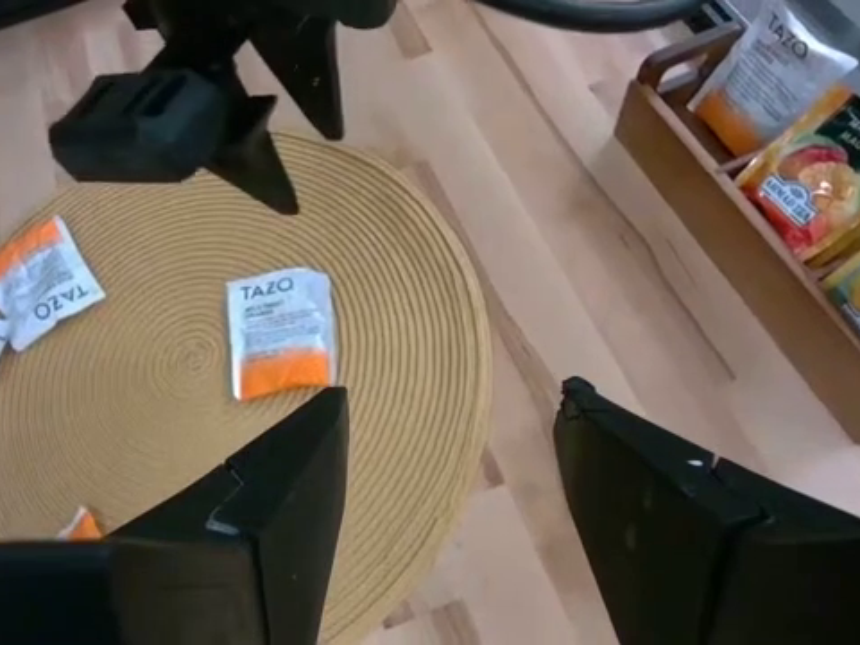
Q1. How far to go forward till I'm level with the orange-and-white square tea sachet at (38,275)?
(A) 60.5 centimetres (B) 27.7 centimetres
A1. B

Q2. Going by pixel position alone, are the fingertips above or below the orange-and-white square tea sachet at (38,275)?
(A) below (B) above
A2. A

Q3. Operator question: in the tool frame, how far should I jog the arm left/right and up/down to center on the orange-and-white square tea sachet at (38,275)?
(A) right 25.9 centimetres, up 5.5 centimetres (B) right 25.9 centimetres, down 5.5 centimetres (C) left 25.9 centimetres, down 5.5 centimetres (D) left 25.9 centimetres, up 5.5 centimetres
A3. C

